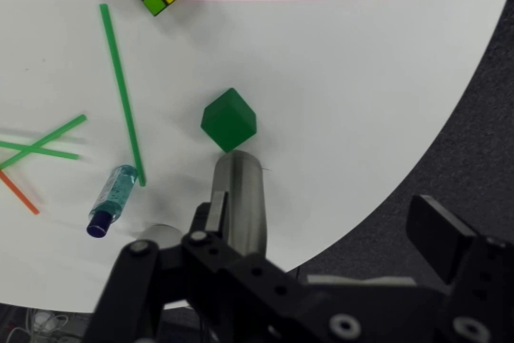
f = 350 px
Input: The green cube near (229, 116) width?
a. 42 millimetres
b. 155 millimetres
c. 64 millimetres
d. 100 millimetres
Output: c. 64 millimetres
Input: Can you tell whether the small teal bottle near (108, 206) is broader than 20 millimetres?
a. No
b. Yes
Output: b. Yes
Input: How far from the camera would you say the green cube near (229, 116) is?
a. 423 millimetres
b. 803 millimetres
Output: a. 423 millimetres
